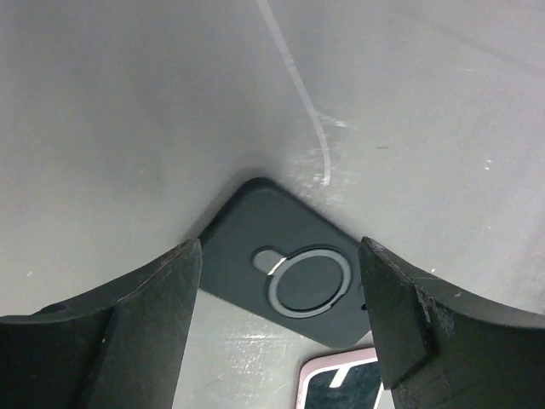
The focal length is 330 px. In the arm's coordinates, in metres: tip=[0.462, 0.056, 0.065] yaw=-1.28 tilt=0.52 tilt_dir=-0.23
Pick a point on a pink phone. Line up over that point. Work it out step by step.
Pink phone: pixel (343, 379)
Where the gripper would land: (261, 214)
Gap right in the image ≈ 0.064 m
Gap up in the image ≈ -0.162 m
Image right, in the arm's axes = (cos(yaw), sin(yaw)) = (cos(-1.28), sin(-1.28)) = (0.287, -0.958)
Image up, in the arm's axes = (-sin(yaw), cos(yaw)) = (0.958, 0.287)
Move = gap right × image right + gap up × image up = 0.064 × (0.287, -0.958) + (-0.162) × (0.958, 0.287) = (-0.137, -0.108) m
Target = tip + move = (0.462, 0.056) + (-0.137, -0.108) = (0.325, -0.052) m
Distance to move = √((-0.137)² + (-0.108)²) = 0.174 m
Lined up already (within 0.02 m)? 0.174 ≥ 0.02, so no
